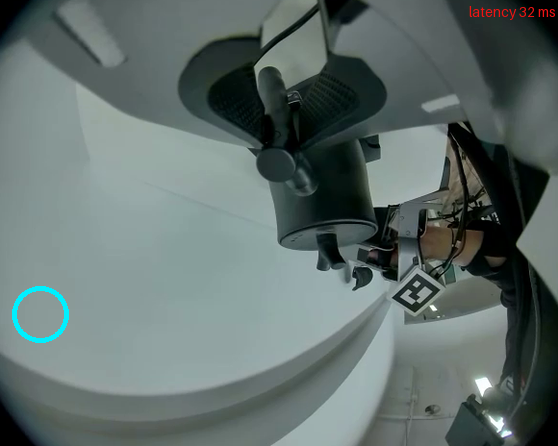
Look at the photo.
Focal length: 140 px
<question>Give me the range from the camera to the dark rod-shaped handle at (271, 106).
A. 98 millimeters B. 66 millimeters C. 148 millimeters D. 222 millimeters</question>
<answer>A. 98 millimeters</answer>
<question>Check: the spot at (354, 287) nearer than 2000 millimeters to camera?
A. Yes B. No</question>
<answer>A. Yes</answer>
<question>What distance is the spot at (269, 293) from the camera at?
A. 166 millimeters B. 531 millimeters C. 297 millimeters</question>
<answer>B. 531 millimeters</answer>
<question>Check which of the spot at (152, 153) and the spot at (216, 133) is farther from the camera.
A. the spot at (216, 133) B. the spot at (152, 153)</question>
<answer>B. the spot at (152, 153)</answer>
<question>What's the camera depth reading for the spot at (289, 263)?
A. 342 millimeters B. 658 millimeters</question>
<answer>B. 658 millimeters</answer>
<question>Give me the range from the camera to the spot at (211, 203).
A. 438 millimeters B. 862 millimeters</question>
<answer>A. 438 millimeters</answer>
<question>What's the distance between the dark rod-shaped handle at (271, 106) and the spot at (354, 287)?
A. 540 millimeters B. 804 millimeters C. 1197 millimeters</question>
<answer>C. 1197 millimeters</answer>
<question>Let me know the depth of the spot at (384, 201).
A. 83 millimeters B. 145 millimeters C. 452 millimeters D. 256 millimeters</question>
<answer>C. 452 millimeters</answer>
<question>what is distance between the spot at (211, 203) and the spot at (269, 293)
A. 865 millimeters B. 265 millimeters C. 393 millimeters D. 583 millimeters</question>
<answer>C. 393 millimeters</answer>
